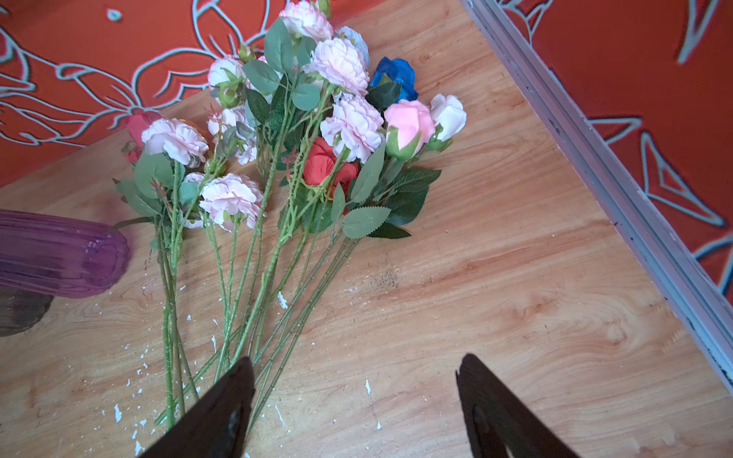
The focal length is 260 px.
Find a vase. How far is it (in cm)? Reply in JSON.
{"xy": [85, 269], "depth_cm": 37.3}
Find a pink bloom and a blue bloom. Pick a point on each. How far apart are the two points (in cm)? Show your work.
Pink bloom: at (233, 194), depth ≈ 31.5 cm
Blue bloom: at (398, 69), depth ≈ 32.5 cm
Offset in the image plane ≈ 25.4 cm
Depth offset = 32.5 - 31.5 = 1.0 cm
Straight-line distance = √(offset in the image plane² + depth offset²) = √(25.4² + 1.0²) = 25.4 cm
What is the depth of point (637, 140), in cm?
29.6
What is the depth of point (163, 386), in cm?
32.6
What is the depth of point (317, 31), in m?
0.303
